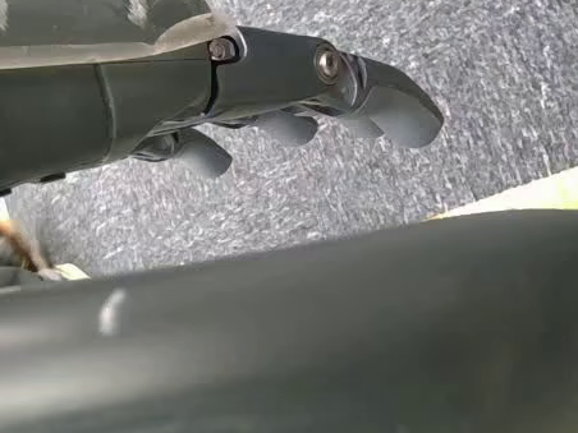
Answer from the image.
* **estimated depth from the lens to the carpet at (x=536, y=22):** 61.1 cm
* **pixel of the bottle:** bottle not visible
